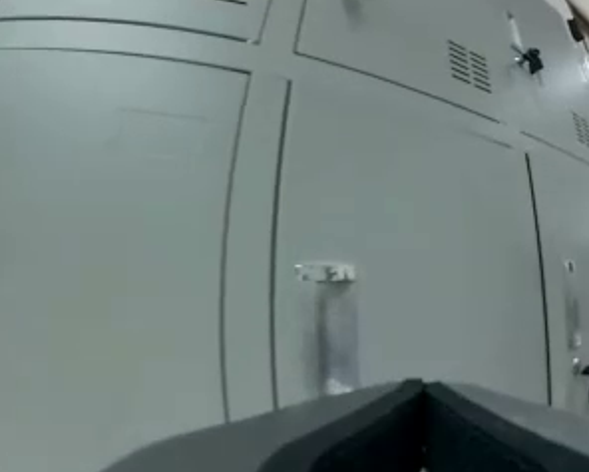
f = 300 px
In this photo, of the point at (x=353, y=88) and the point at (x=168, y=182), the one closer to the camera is the point at (x=168, y=182).
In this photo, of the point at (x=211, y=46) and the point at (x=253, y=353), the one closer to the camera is the point at (x=253, y=353).
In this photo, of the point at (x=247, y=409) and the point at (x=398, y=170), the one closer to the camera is the point at (x=247, y=409).
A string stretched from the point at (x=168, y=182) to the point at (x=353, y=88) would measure 16.3 centimeters.
